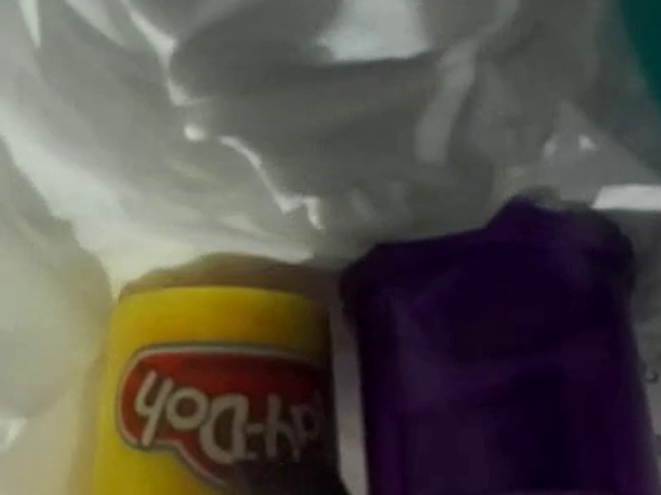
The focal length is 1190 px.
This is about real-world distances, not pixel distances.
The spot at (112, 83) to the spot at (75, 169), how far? approx. 0.018m
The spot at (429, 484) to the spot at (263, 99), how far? approx. 0.057m
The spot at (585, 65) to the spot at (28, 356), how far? approx. 0.091m
